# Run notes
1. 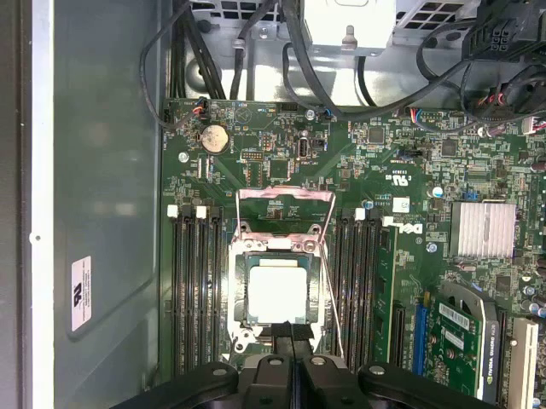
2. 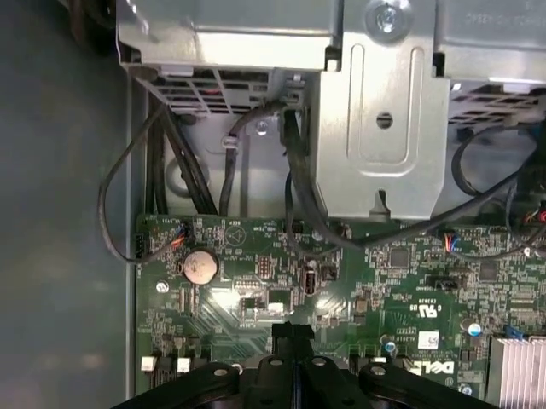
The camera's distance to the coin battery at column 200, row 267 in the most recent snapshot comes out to 204 millimetres.
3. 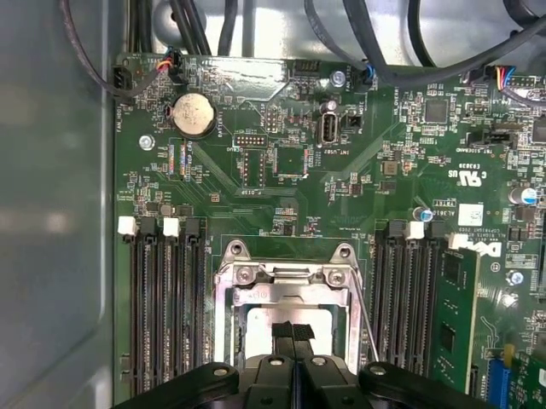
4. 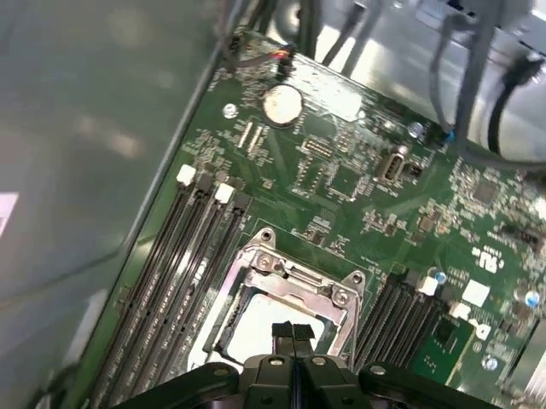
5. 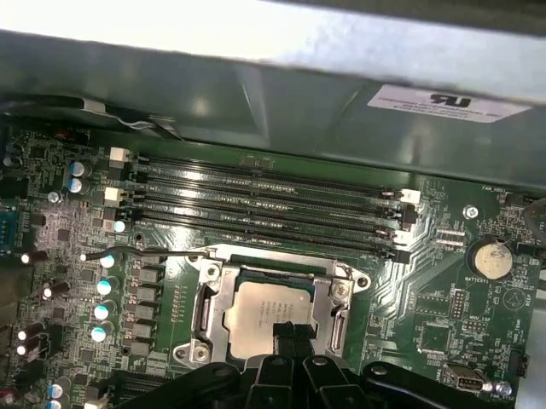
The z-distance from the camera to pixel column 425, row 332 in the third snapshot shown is 180 millimetres.
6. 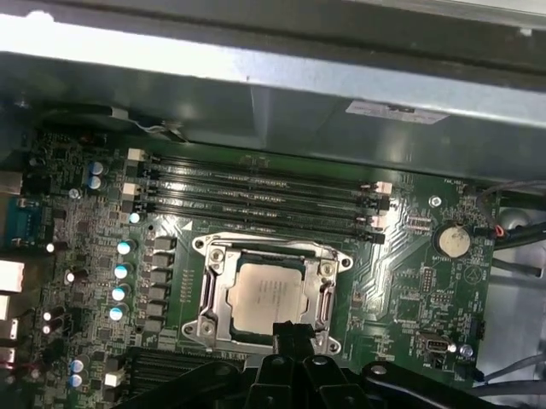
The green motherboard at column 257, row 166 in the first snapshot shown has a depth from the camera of 263 millimetres.
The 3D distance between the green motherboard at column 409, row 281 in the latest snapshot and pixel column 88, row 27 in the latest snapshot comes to 219 millimetres.
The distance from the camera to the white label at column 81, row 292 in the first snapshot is 153 millimetres.
